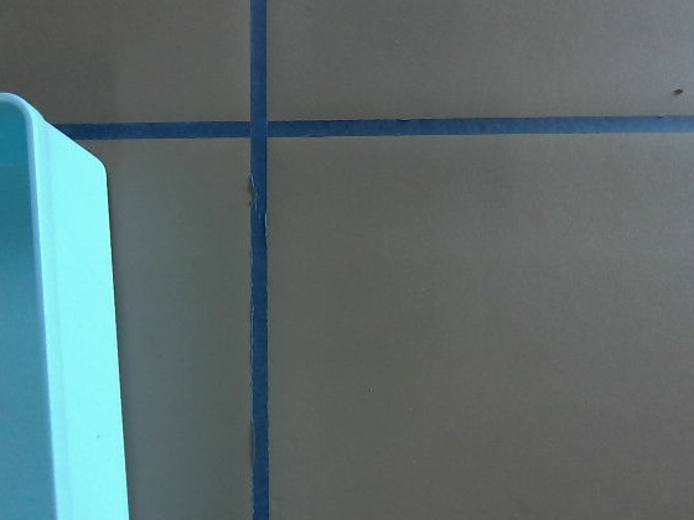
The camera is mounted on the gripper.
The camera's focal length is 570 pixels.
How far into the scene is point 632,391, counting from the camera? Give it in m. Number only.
0.357
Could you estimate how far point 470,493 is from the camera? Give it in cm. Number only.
35.5
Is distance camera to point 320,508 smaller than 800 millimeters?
Yep.
